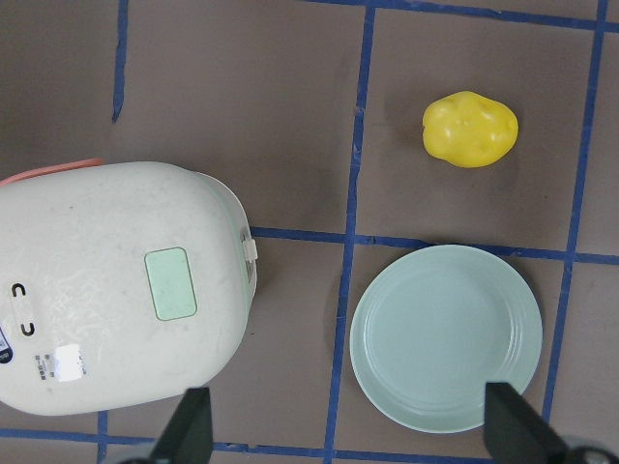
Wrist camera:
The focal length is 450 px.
Q1. How far would my fingertips travel in a straight line to get to the green button, in meters?
A1. about 0.164 metres

